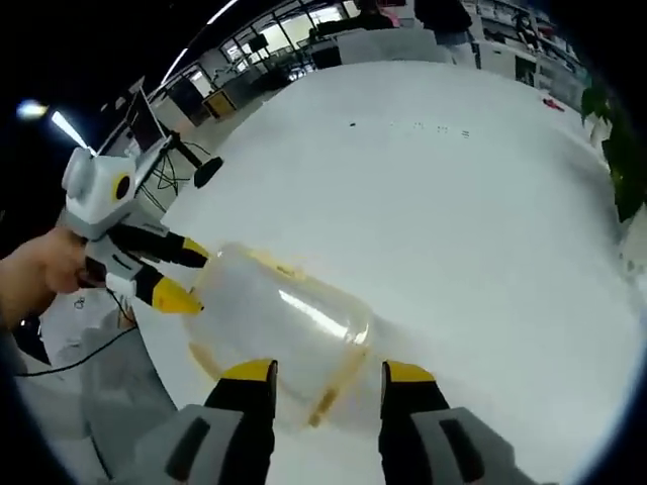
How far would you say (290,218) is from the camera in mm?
288

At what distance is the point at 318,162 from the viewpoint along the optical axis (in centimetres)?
32.5

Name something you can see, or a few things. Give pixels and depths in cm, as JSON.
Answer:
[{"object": "container", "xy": [278, 313], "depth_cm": 23.0}]

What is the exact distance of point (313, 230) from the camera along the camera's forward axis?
264mm

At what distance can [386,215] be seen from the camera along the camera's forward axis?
236 millimetres

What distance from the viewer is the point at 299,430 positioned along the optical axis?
162mm

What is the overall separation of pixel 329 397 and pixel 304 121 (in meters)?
0.517

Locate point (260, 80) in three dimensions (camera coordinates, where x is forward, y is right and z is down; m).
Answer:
(3.237, -1.391, -3.808)

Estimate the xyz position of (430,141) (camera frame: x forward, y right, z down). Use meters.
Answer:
(0.265, 0.162, -0.178)

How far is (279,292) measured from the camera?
0.794 feet

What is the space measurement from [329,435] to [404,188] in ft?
0.953

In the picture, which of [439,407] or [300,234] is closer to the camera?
[439,407]

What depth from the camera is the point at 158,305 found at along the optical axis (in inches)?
5.34

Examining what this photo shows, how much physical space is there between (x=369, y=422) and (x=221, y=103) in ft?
16.658

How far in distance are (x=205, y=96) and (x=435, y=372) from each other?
226.44 inches

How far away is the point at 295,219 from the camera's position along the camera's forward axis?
0.283 meters

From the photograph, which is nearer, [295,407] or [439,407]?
[439,407]
